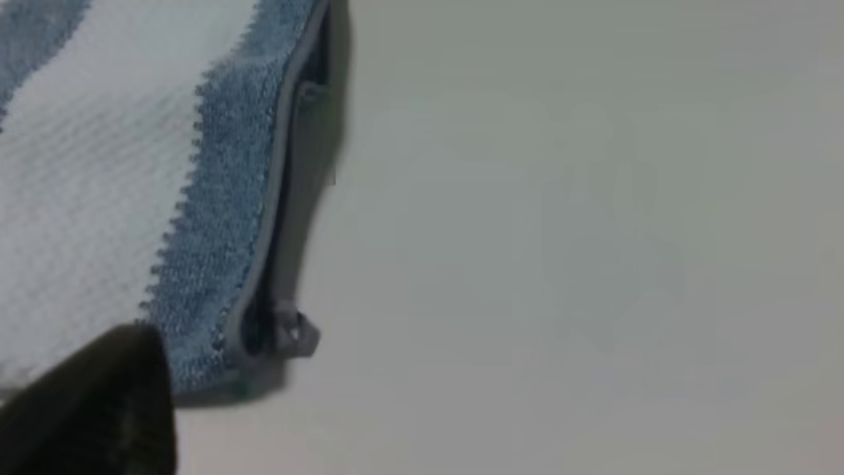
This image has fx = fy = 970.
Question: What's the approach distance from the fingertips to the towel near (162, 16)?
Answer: 406 mm.

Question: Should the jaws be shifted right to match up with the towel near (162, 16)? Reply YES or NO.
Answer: NO.

